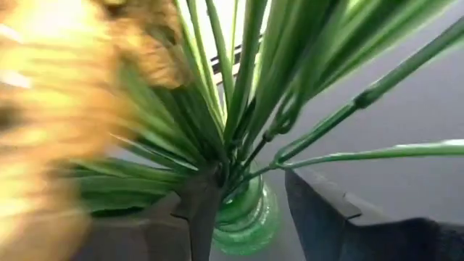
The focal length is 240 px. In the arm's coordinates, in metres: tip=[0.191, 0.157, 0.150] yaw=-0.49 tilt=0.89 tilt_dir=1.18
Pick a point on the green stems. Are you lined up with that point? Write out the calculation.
Green stems: pixel (239, 124)
Where the gripper would land if it went straight down: (263, 226)
Offset right in the image ≈ -0.006 m
Offset up in the image ≈ 0.022 m
Image right, in the arm's axes = (cos(yaw), sin(yaw)) = (cos(-0.49), sin(-0.49)) = (0.882, -0.471)
Image up, in the arm's axes = (-sin(yaw), cos(yaw)) = (0.471, 0.882)
Move = offset right * image right + offset up * image up = -0.006 * (0.882, -0.471) + 0.022 * (0.471, 0.882) = (0.005, 0.022) m
New position = tip + move = (0.191, 0.157) + (0.005, 0.022) = (0.196, 0.179) m
Distance to move = sqrt(0.005^2 + 0.022^2) = 0.023 m
Lined up (within 0.02 m)? 0.023 >= 0.02, so no
